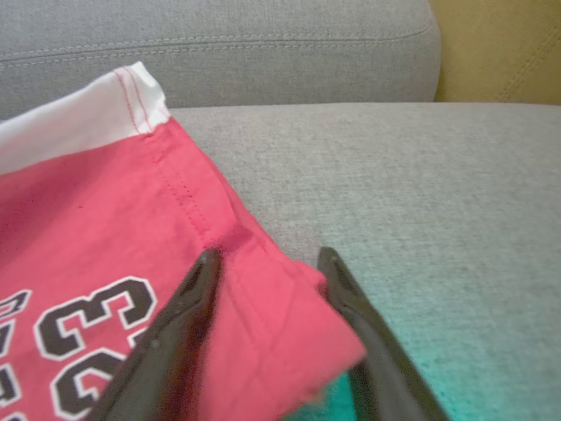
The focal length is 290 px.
deeper of the spot at (376, 91) and the spot at (140, 21): The spot at (376, 91).
sensor-to-spot at (547, 181) distance: 13.1 centimeters.
the spot at (411, 238) distance to camera: 10.6 centimeters.
